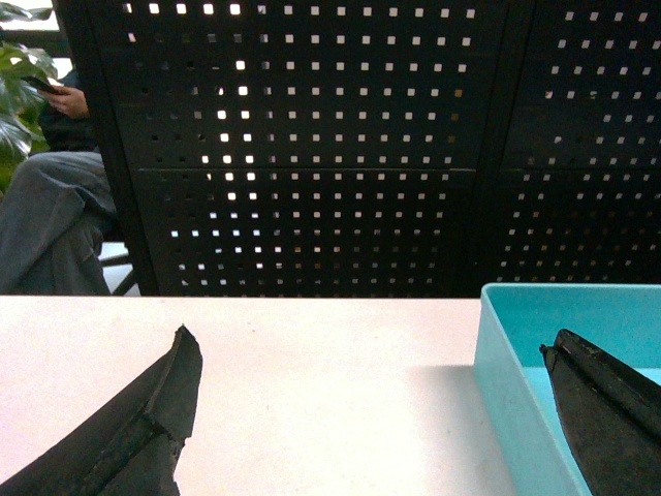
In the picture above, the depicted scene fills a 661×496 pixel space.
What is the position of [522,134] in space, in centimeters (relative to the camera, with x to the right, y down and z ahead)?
(30.2, -20.5, 69.2)

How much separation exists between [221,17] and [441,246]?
52.3 centimetres

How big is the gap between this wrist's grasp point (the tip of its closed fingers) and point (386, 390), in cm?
33.2

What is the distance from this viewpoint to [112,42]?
591 mm

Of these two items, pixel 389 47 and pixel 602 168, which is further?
pixel 602 168

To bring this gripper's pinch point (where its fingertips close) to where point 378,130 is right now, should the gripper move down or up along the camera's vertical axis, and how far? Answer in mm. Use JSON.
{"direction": "up", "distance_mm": 228}

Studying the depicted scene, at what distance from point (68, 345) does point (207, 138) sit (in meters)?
0.36

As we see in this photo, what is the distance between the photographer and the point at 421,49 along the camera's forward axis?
615 mm

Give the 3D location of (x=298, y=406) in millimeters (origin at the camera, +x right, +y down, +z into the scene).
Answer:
(-39, 141, 395)

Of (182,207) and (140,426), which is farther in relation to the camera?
(182,207)

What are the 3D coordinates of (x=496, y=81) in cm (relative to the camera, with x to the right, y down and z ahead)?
(24.1, -27.4, 64.4)

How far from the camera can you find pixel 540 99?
0.66m

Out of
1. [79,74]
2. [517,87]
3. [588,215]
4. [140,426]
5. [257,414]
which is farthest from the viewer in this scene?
[588,215]

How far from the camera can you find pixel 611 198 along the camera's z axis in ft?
2.52

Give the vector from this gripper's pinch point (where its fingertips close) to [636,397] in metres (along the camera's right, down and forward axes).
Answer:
(0.045, 0.002, -0.025)

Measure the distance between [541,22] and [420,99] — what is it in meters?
0.20

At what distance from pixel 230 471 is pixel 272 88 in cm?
52.2

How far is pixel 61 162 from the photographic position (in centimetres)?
100.1

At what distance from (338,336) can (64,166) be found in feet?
2.94

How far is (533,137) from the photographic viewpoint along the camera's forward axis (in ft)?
2.29

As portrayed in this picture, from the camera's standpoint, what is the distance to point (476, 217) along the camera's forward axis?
2.523 ft

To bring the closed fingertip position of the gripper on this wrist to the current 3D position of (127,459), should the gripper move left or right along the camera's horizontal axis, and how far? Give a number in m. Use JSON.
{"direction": "left", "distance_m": 0.044}

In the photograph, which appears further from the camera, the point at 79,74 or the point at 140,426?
the point at 79,74

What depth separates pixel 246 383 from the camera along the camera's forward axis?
1.365 ft

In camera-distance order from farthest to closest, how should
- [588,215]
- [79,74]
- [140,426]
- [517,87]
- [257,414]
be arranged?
[588,215] → [517,87] → [79,74] → [257,414] → [140,426]

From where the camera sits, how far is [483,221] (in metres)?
0.78
